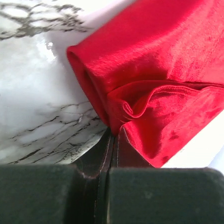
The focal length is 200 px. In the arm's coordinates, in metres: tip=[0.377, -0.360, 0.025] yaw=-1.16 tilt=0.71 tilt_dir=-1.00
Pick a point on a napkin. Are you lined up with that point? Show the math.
Napkin: pixel (178, 59)
Going straight down, the gripper lands at: (112, 127)
Offset right in the picture ≈ 0.061 m
Offset up in the picture ≈ 0.039 m
Picture right, in the arm's axes = (cos(yaw), sin(yaw)) = (cos(-1.16), sin(-1.16)) = (0.399, -0.917)
Picture up, in the arm's axes = (-sin(yaw), cos(yaw)) = (0.917, 0.399)
Move = offset right × picture right + offset up × picture up = 0.061 × (0.399, -0.917) + 0.039 × (0.917, 0.399) = (0.060, -0.040) m
Goal = tip + move = (0.377, -0.360) + (0.060, -0.040) = (0.437, -0.400) m
Length of the move = √(0.060² + (-0.040)²) = 0.072 m
Lined up (within 0.02 m)? 0.072 ≥ 0.02, so no
